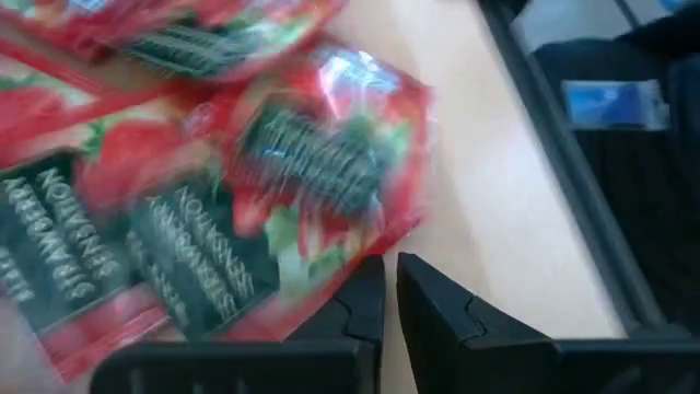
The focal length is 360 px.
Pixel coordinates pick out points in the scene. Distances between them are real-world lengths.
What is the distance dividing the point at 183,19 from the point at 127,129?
0.044 m

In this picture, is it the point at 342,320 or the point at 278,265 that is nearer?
the point at 342,320

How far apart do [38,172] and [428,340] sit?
118 millimetres

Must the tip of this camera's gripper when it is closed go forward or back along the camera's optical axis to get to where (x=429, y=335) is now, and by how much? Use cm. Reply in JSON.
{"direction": "back", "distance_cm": 3.5}

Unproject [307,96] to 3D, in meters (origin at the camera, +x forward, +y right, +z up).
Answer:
(0.127, -0.016, 0.038)

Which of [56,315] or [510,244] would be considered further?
[510,244]

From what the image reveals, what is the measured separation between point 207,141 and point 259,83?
0.028 metres

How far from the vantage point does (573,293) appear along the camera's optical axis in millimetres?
128

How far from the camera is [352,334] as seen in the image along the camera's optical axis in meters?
0.060

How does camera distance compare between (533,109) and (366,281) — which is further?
(533,109)

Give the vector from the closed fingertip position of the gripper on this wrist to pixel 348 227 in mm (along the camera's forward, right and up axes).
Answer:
(9, -12, 10)

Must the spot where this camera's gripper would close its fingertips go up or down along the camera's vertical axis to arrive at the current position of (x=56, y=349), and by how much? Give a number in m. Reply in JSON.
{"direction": "down", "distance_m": 0.020}

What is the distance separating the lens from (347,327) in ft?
0.204

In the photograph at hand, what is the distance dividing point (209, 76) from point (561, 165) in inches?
5.68

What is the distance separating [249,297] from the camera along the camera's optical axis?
105mm

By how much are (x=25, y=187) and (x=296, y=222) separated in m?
0.077

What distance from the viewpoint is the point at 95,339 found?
94 millimetres

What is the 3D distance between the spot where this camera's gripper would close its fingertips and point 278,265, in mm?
34

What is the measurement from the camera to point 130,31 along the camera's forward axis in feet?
0.397

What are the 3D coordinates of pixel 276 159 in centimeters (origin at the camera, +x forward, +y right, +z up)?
(11.8, -2.6, 1.4)

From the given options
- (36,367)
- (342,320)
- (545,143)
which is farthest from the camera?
(545,143)

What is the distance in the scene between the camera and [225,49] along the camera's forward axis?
12.4 centimetres

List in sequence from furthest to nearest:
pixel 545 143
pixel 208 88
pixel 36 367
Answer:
pixel 545 143, pixel 208 88, pixel 36 367

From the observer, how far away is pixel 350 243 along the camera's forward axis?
0.387 feet

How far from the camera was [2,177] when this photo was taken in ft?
0.322

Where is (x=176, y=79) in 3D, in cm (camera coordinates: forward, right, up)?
(12.2, -6.1, 4.2)
